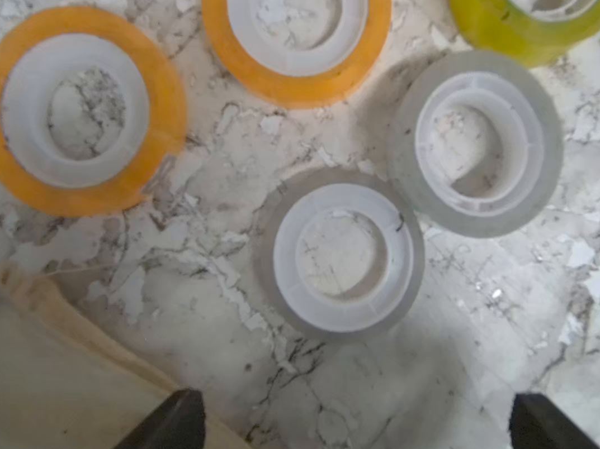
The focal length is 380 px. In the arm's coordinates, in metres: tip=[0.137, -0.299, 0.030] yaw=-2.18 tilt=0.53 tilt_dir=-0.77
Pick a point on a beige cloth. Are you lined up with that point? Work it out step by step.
Beige cloth: pixel (1, 401)
Spot straight below the gripper: (349, 376)
Gap right in the picture ≈ -0.092 m
Gap up in the picture ≈ 0.002 m
Picture right, in the arm's axes = (cos(yaw), sin(yaw)) = (cos(-2.18), sin(-2.18)) = (-0.572, -0.820)
Picture up, in the arm's axes = (-sin(yaw), cos(yaw)) = (0.820, -0.572)
Move = gap right · picture right + gap up · picture up = -0.092 · (-0.572, -0.820) + 0.002 · (0.820, -0.572) = (0.054, 0.074) m
Target = tip + move = (0.137, -0.299) + (0.054, 0.074) = (0.191, -0.225) m
Distance to move = √(0.054² + 0.074²) = 0.092 m
Lined up (within 0.02 m)? 0.092 ≥ 0.02, so no
